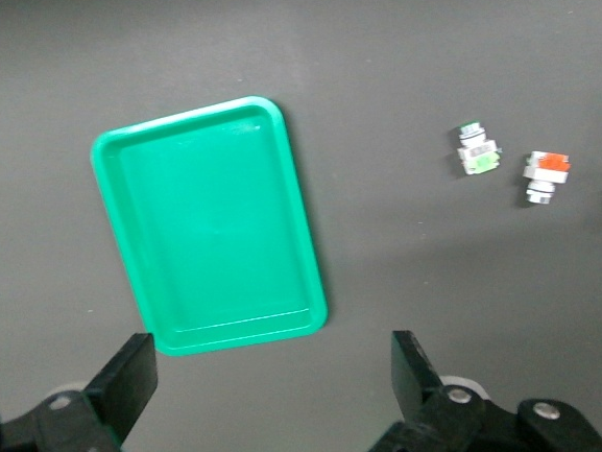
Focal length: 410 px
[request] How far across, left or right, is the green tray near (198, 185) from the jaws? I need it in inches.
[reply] 5.2 inches left
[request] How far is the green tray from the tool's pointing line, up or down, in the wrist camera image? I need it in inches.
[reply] 2.2 inches up
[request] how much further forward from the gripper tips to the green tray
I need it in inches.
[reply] 15.8 inches
